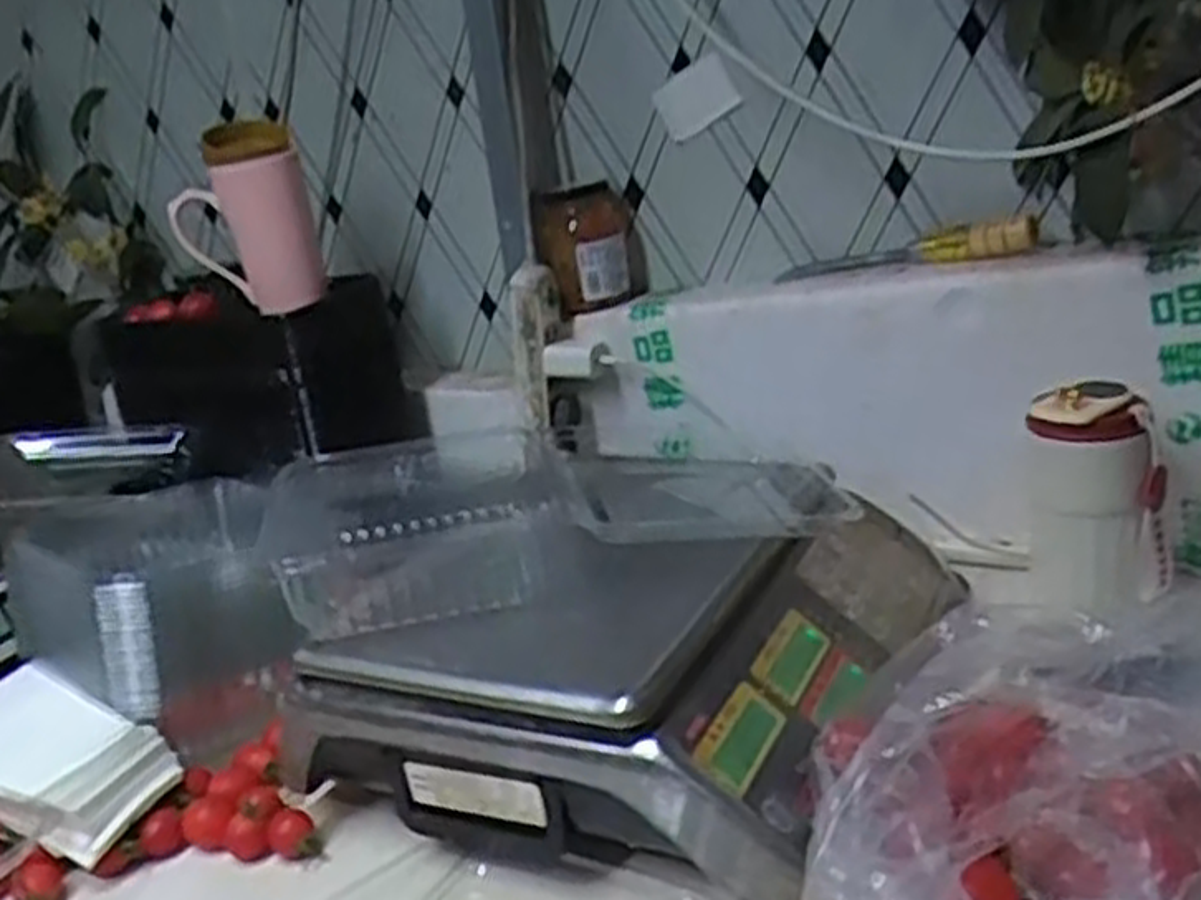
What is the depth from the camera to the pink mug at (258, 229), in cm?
97.4
